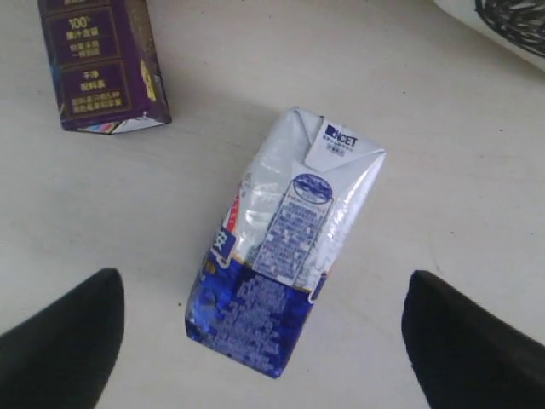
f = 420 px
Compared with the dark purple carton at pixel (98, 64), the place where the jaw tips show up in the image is lower.
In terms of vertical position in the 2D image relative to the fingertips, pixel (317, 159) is further up.
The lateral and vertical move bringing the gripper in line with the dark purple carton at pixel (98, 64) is 6 cm left and 6 cm up.
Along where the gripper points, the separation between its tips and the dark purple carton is 6 cm.
